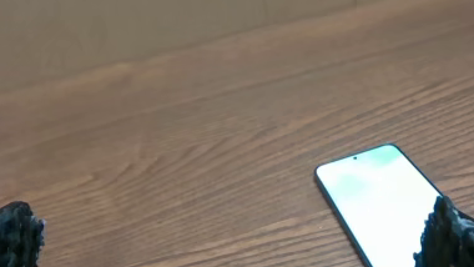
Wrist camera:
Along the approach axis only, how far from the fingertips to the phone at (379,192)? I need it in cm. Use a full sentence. Along the gripper's pointing direction, the phone at (379,192) lies ahead of the fingertips by 16.5 cm.
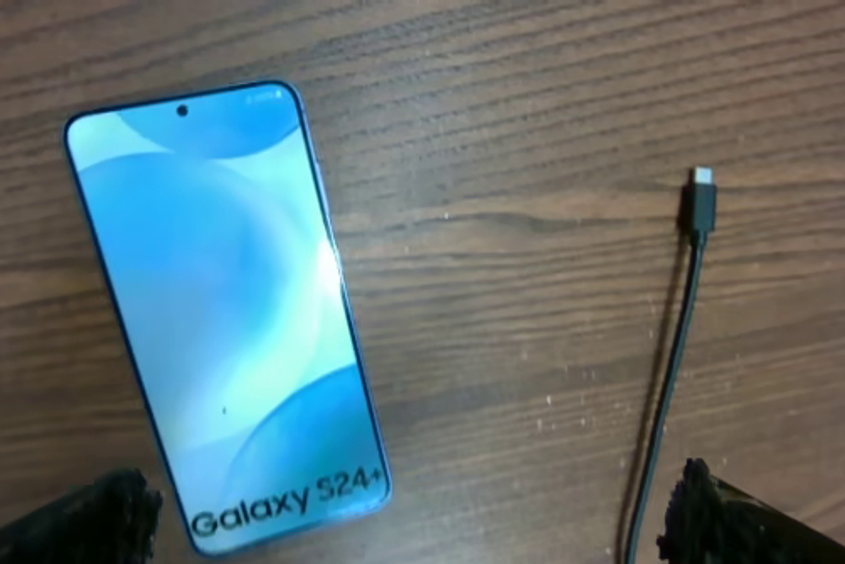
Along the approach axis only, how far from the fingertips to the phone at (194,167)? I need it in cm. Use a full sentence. Along the gripper's pointing direction, the phone at (194,167) lies ahead of the fingertips by 10.6 cm.
